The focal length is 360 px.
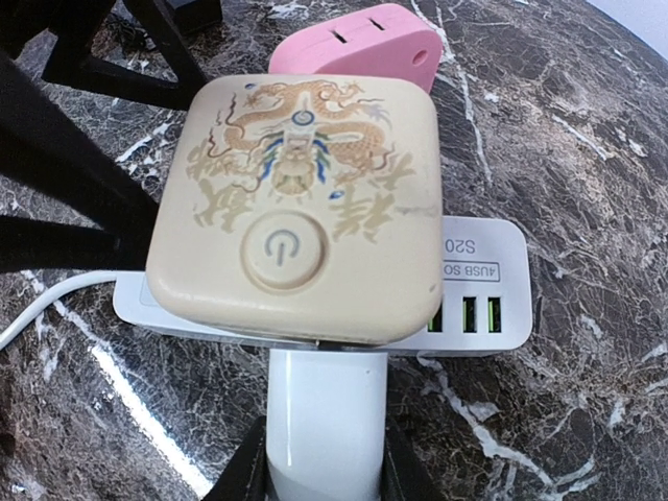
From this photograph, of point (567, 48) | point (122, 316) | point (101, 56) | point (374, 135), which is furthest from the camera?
point (101, 56)

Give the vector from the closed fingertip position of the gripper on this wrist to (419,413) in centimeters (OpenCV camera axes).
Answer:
(3.8, 1.3, 3.7)

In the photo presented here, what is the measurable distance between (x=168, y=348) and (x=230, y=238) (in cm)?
11.1

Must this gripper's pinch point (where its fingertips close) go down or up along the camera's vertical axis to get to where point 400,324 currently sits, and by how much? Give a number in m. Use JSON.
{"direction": "up", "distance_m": 0.040}

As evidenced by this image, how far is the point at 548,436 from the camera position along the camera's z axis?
0.394 feet

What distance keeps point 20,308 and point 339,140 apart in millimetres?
215

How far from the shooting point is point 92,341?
15.0 centimetres

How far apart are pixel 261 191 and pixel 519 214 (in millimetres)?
140

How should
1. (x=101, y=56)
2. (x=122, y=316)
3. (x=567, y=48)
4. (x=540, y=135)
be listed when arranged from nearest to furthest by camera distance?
(x=122, y=316), (x=540, y=135), (x=567, y=48), (x=101, y=56)

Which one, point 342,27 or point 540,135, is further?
point 540,135

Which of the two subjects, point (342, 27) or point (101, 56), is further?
point (101, 56)

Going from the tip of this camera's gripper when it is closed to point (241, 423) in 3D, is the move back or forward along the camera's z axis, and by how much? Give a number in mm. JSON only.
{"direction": "forward", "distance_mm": 41}

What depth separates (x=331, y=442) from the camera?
0.218 ft

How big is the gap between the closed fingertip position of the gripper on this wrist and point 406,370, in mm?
54

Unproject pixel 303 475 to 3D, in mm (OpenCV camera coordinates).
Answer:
(-4, 47, 65)

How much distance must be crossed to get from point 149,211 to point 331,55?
0.058 metres

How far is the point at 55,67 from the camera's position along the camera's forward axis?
10.8 cm

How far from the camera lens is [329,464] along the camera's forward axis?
2.56 inches

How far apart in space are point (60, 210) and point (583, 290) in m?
0.294

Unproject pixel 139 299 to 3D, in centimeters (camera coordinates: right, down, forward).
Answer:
(-6.9, 1.8, 12.2)

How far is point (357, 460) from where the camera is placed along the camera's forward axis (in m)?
0.065

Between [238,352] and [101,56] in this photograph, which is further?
[101,56]

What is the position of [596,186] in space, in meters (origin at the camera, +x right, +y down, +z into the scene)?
(0.151, -0.036, 0.157)

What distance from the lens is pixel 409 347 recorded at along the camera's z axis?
0.365 feet

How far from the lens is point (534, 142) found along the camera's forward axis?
169 mm

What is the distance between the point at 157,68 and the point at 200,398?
0.216m

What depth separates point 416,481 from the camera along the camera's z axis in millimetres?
62
